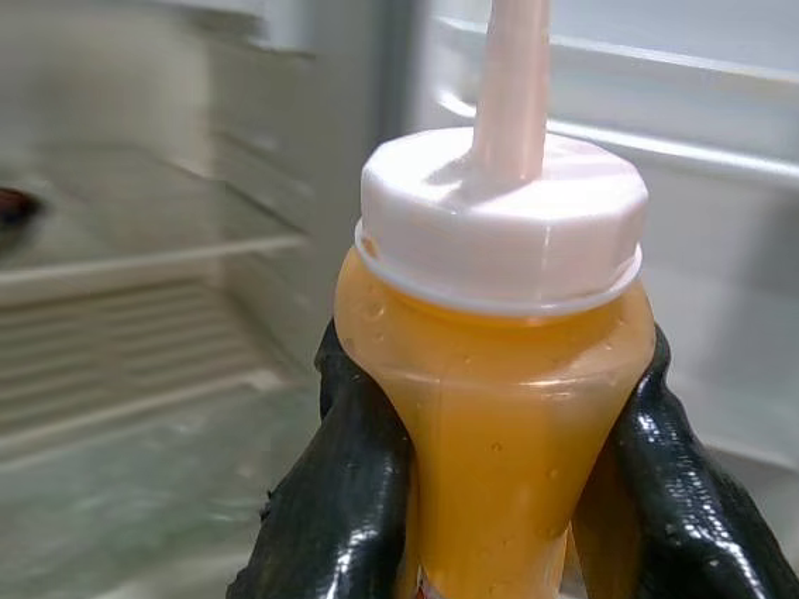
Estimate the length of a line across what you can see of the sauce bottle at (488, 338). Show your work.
Actual span ≈ 3.8 cm
Edge pixels: (340, 338), (653, 338)
Span in the image = 653 - 340 = 313 px
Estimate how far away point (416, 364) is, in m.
0.063
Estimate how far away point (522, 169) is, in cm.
6.0
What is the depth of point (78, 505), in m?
0.575
